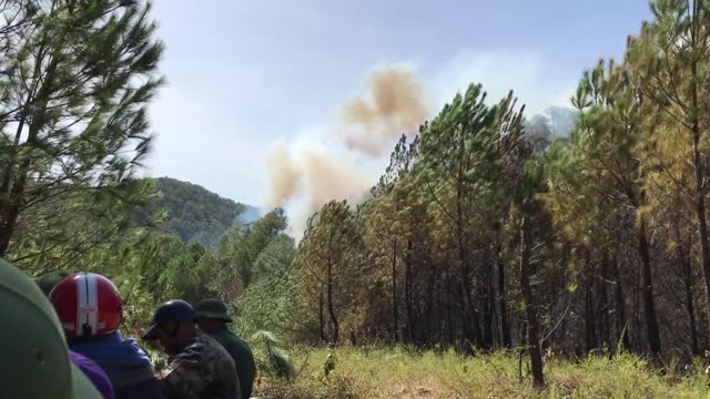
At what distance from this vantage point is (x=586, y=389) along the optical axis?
795cm

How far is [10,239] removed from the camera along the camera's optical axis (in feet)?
21.1

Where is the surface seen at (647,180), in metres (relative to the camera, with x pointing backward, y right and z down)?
(-12.45, 6.03, -0.40)

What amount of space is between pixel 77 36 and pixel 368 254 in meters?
23.7

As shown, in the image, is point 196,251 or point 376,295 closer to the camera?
point 376,295

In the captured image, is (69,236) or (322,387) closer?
(69,236)

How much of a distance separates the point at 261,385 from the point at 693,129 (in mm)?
8208

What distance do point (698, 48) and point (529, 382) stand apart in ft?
18.2

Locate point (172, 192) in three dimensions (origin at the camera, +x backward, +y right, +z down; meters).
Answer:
(-9.39, -2.84, -0.11)

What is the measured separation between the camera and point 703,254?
998 cm

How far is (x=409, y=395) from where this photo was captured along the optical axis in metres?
9.39

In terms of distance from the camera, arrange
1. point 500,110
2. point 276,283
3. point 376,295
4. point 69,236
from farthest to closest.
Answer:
1. point 276,283
2. point 376,295
3. point 500,110
4. point 69,236

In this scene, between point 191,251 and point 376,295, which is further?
point 191,251

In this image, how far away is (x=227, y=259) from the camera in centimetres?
5494

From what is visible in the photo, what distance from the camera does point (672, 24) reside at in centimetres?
919

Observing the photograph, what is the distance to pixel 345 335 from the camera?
33.3 meters

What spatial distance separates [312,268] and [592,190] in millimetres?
15002

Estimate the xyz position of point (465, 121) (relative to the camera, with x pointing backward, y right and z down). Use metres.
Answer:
(-20.83, 3.81, -2.70)

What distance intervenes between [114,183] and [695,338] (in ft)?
50.5

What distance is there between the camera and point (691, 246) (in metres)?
17.4

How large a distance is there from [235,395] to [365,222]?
27.2 metres

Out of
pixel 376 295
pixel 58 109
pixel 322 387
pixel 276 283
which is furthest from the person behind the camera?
pixel 276 283

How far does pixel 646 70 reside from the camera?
9.70m
